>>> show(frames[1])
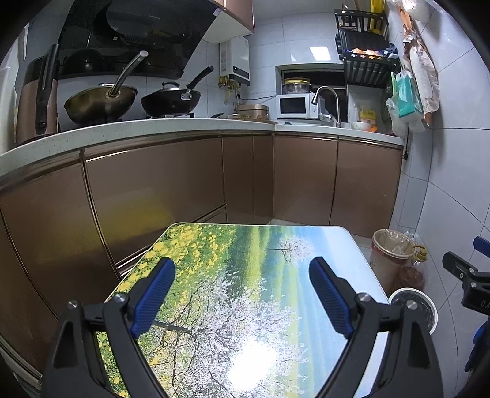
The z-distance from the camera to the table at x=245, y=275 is 0.385m.
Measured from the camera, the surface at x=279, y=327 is 0.257m away.
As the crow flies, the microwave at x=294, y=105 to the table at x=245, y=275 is 1.665m.
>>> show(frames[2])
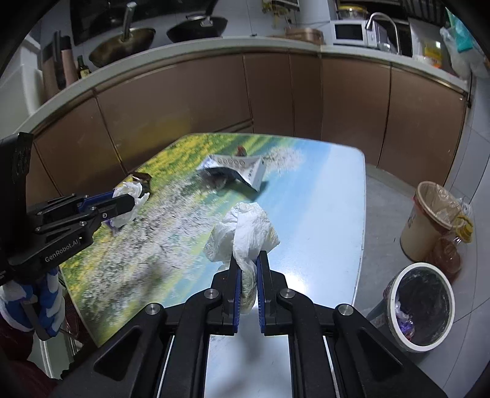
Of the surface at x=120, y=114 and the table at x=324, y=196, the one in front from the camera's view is the table at x=324, y=196.
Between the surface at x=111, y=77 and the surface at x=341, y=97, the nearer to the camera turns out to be the surface at x=111, y=77.
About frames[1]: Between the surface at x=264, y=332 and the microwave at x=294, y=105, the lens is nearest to the surface at x=264, y=332.
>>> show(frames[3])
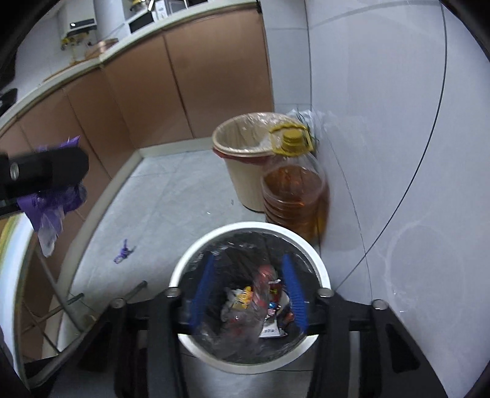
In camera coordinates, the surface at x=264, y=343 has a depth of 0.295m.
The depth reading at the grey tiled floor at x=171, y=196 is 0.818m.
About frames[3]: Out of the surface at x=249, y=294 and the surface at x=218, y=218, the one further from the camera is the surface at x=218, y=218.
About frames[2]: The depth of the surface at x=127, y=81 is 0.387m.
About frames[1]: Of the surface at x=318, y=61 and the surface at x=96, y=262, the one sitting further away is the surface at x=318, y=61.
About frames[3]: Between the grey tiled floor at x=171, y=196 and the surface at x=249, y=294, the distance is 0.628m.
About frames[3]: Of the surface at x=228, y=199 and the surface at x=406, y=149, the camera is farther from the surface at x=228, y=199.
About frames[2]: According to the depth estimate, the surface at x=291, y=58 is 0.713m from the camera.
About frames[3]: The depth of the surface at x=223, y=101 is 0.793m.
